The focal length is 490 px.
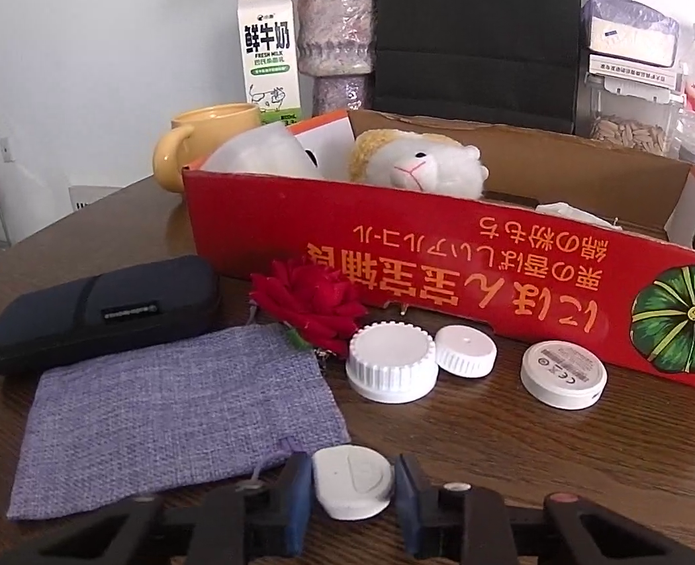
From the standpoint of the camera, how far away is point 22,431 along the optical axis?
0.19 metres

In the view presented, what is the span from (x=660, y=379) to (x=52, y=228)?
527mm

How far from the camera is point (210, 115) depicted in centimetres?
52.0

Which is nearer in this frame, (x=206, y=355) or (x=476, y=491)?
(x=476, y=491)

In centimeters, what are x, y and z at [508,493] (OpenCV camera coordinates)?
(5.8, 7.4, 15.9)

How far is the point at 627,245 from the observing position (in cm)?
18.7

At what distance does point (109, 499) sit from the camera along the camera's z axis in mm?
152

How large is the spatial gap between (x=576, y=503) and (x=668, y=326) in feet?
0.51

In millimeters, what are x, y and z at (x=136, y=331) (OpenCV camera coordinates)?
(-102, 21, 222)

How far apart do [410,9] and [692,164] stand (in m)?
0.38

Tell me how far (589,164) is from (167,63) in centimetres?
83.6

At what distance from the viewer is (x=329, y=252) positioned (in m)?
0.26

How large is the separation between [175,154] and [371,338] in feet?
1.03

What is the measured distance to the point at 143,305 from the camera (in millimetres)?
223

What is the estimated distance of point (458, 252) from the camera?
0.23 metres

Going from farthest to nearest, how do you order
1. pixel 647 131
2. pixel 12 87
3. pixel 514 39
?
pixel 12 87, pixel 514 39, pixel 647 131

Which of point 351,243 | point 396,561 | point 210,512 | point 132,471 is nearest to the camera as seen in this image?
point 210,512

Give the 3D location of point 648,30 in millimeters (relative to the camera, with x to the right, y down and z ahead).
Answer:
(317, -284, 407)

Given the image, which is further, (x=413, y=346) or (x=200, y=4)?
(x=200, y=4)

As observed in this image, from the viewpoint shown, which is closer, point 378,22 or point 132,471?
point 132,471

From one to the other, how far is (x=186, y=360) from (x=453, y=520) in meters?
0.16

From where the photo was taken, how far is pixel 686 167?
33.4 cm

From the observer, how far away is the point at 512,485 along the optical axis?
16.1 cm
